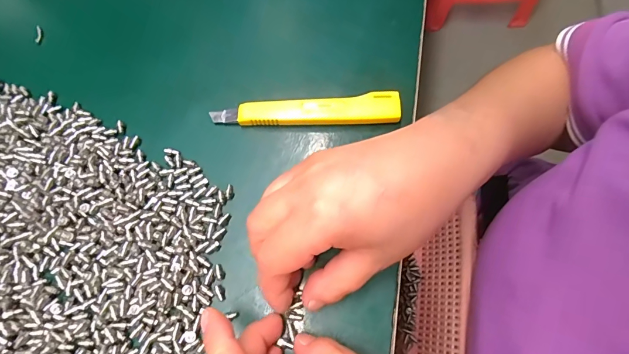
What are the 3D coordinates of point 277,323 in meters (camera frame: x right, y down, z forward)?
(-0.021, 0.083, 0.205)

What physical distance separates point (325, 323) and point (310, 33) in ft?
1.287

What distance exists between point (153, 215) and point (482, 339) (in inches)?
9.00

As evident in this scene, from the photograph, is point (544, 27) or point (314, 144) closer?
point (314, 144)

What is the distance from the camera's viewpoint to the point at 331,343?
19.8 cm

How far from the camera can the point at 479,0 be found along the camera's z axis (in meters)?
1.096

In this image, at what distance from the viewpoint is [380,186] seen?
175 mm

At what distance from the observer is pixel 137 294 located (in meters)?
0.223

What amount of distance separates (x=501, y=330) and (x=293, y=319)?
12.7 centimetres

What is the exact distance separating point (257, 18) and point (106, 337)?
39.0 centimetres

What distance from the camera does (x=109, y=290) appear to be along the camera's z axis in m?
0.226

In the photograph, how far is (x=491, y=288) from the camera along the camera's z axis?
238 mm

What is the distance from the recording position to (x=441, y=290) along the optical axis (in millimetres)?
353

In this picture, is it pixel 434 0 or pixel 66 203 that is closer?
pixel 66 203

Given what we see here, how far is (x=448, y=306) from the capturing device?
0.340 metres

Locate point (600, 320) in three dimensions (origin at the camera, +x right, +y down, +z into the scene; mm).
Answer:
(142, 71, 179)

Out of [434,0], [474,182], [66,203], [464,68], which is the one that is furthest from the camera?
[464,68]

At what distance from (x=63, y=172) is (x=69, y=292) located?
0.263 feet

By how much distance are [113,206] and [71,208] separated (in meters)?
0.029

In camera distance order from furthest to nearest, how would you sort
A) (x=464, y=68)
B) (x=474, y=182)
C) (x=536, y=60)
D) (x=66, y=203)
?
(x=464, y=68), (x=536, y=60), (x=66, y=203), (x=474, y=182)

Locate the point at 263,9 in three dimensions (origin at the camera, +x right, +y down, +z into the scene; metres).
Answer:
(-0.064, -0.211, 0.456)

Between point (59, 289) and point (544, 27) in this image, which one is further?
point (544, 27)

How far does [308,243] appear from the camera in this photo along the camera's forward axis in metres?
0.175
